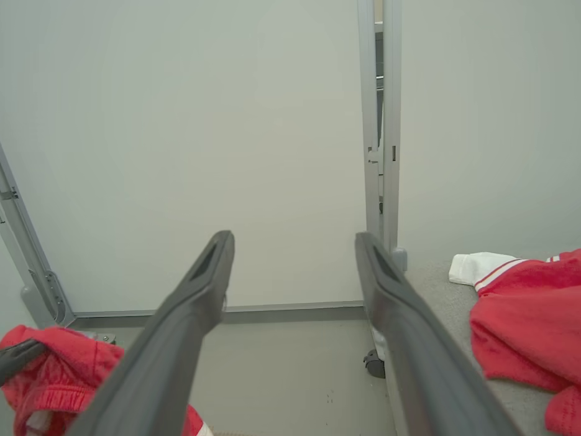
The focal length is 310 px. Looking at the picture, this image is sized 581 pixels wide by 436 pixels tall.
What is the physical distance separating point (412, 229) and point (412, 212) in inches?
1.82

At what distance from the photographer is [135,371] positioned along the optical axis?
0.06 metres

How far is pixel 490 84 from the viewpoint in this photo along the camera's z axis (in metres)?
0.65

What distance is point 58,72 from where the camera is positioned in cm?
70.1

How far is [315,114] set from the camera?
0.70 metres

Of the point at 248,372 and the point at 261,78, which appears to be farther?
the point at 248,372

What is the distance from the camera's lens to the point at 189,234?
829mm

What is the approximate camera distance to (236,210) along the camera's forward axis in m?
0.80

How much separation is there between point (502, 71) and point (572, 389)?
0.64 metres

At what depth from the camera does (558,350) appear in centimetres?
25.4

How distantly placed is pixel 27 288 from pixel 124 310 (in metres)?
0.26

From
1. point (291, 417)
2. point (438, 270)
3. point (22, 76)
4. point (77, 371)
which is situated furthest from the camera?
point (22, 76)

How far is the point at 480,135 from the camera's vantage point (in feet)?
2.24

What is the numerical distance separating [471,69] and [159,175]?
2.501 feet

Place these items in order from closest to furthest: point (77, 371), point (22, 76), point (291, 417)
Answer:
point (77, 371) → point (291, 417) → point (22, 76)

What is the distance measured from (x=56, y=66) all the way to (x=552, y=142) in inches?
45.81

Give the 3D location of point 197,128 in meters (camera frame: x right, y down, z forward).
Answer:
(-0.225, -0.217, 0.729)

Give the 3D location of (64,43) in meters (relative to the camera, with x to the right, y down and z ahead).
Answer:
(-0.528, -0.409, 0.675)

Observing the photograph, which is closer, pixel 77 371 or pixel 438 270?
pixel 77 371

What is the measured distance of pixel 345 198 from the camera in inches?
30.03

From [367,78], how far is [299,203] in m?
0.33

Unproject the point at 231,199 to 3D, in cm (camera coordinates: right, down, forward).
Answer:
(-15.3, -4.8, 78.6)
